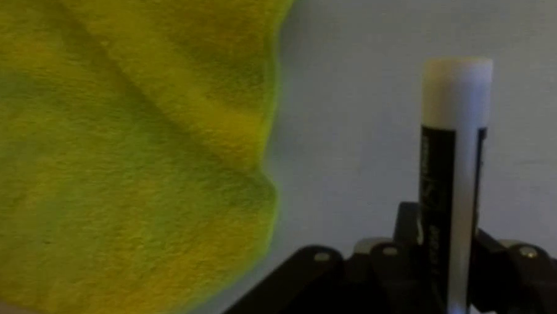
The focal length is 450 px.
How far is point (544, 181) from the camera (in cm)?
21.2
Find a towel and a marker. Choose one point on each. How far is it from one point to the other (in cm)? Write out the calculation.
Towel: at (113, 37), depth ≈ 21.9 cm
Marker: at (456, 81), depth ≈ 11.5 cm
Difference across the image ≈ 14.6 cm
Depth difference = 21.9 − 11.5 = 10.4 cm
Straight-line distance = √(difference across the image² + depth difference²) = √(14.6² + 10.4²) = 17.9 cm
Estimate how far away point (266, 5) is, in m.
0.207
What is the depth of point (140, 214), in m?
0.257
